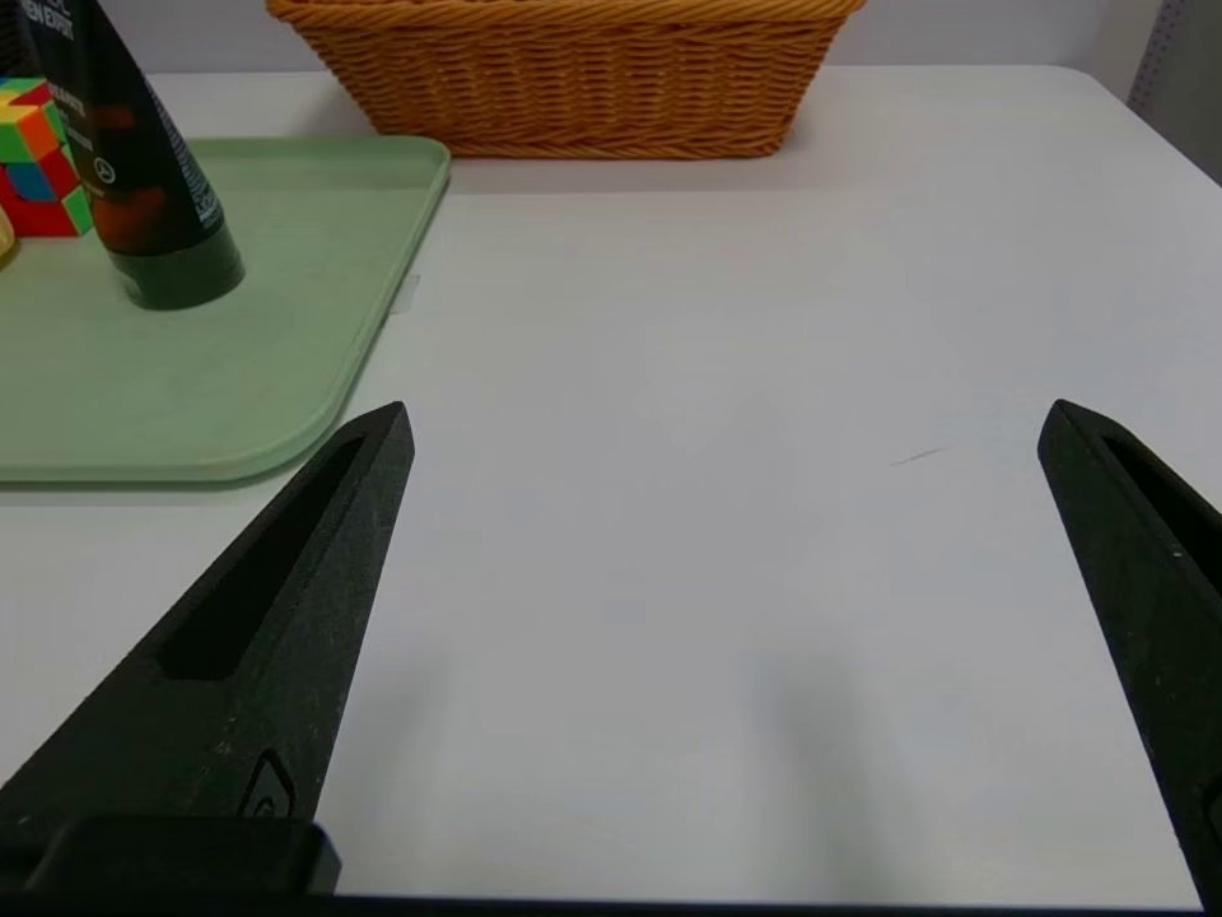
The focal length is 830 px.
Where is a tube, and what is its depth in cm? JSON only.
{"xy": [155, 205], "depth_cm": 31.3}
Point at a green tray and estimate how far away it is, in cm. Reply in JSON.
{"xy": [77, 386], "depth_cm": 29.8}
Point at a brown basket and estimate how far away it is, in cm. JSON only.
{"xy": [512, 78], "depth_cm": 41.3}
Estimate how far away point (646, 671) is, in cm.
21.1
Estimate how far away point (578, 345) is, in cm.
31.3
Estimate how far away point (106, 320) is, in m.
0.329
